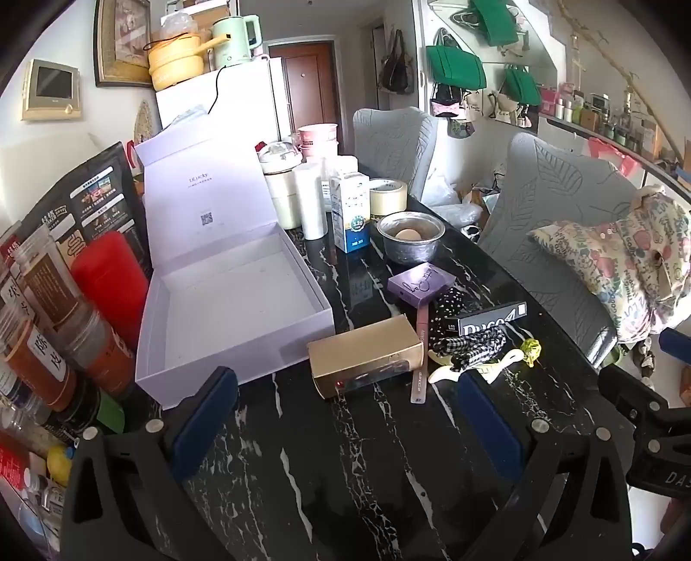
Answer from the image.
Distance of the gold box at (367,354) from the lens? Report lengths in cm. Answer in a sentence. The gold box at (367,354) appears at a camera distance of 22.8 centimeters.
Give an estimate of the distance between the gold box at (367,354) and the milk carton at (351,212). Report lengths in cm. Answer in a sentence. The vector from the gold box at (367,354) to the milk carton at (351,212) has a length of 23.2 centimeters.
If I'm looking through this camera, how far away is the thin pink tube at (419,386)? Report lengths in cm. Answer in a sentence. The distance from the camera to the thin pink tube at (419,386) is 23.0 centimeters.
Depth reading at the tape roll at (389,196)? Report lengths in cm. Answer in a sentence. The camera is separated from the tape roll at (389,196) by 49.4 centimeters.
